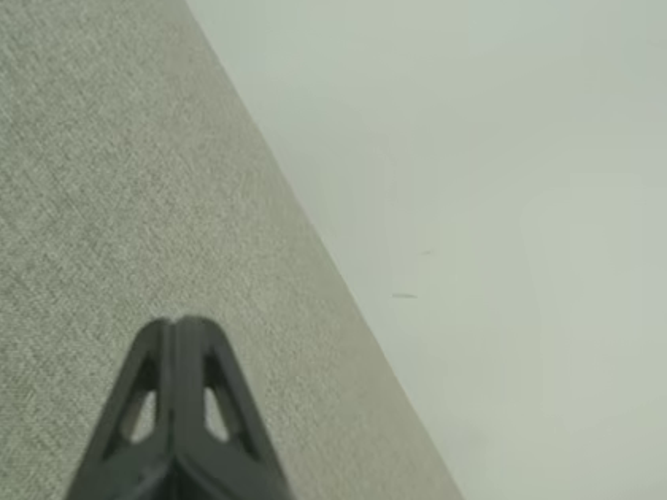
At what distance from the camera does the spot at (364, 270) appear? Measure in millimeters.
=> 658 mm.
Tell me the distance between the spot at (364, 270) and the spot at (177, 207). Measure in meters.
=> 0.392 m.
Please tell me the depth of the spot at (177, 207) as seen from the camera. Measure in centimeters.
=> 27.5 cm.
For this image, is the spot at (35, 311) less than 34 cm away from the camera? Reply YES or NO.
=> YES.
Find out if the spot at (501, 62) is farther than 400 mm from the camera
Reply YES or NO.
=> YES.
